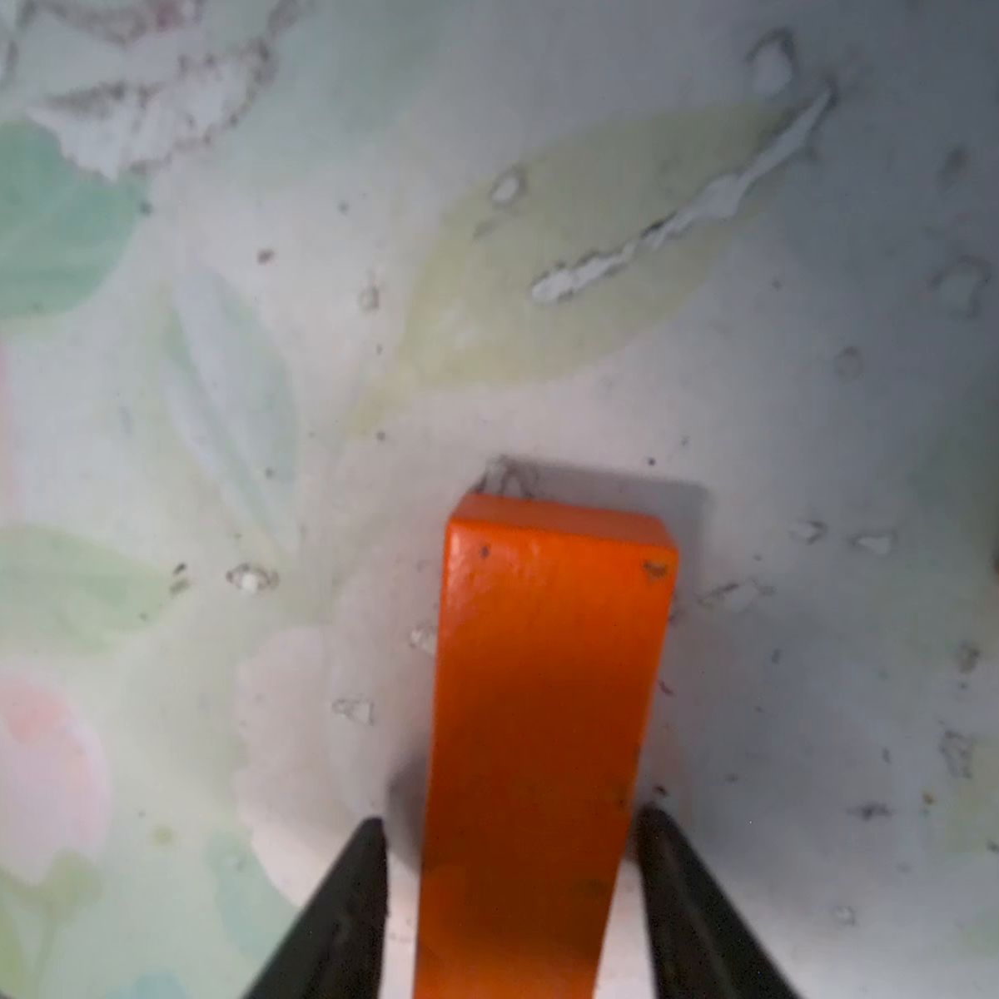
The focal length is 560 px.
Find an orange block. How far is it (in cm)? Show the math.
Location: (544, 691)
Opposite edges: (431, 745), (638, 760)
Size in the image = √((638 - 431)² + (760 - 745)²) = 208 px
Physical size ≈ 2.7 cm
Distance from the camera = focal length × physical size / size in the image = 560 × 2.7 / 208 = 7.3 cm
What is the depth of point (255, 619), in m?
0.089
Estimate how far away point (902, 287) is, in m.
0.069
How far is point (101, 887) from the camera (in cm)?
10.8
